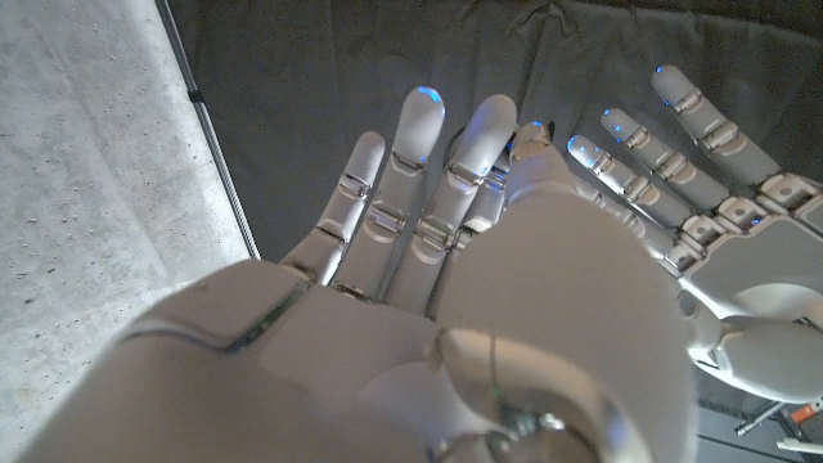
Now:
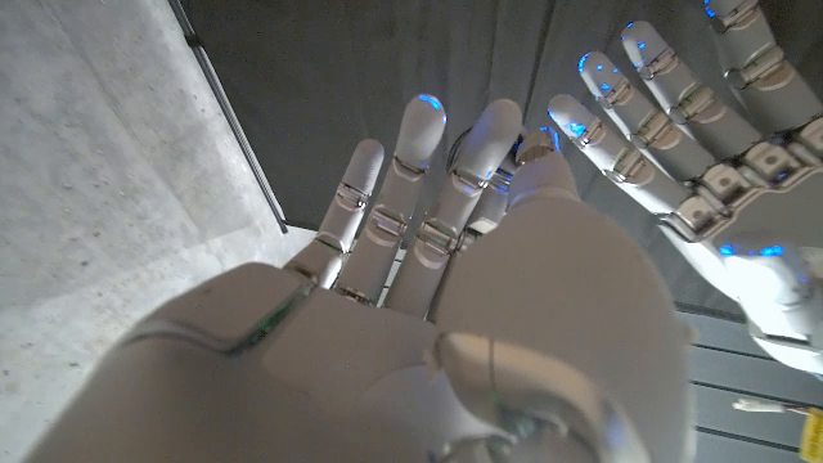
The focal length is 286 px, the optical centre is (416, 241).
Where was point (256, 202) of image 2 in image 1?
[235, 247]
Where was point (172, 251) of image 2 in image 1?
[134, 293]
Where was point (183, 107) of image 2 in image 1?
[174, 153]
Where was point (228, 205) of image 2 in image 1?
[204, 248]
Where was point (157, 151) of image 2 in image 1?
[138, 191]
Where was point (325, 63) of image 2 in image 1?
[316, 127]
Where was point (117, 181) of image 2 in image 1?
[88, 218]
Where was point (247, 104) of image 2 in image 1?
[238, 155]
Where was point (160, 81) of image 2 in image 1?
[155, 128]
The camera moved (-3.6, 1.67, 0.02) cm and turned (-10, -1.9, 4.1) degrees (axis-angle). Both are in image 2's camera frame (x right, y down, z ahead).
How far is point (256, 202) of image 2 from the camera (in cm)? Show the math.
In image 1: (235, 247)
Lens distortion: small
Without the rotation = (235, 247) rotated by (10, 1.9, -4.1) degrees = (246, 210)
Disparity in x = 246 − 256 = -10 px
Pixels from centre = 246 − 416 = -170 px
Depth = (focal length × move right − pixels from centre × move ahead) ÷ disparity = (286 × (-3.6) − (-170) × 0.02) ÷ (-10) = (-1029.6 − (-3.4)) ÷ (-10) = -1026.2 ÷ (-10) = 102.6 cm
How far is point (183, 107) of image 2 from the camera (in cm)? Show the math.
In image 1: (174, 153)
Lens distortion: small, but non-square pixels can throw off triangulation
Depth by eye ≈ 72.4 cm
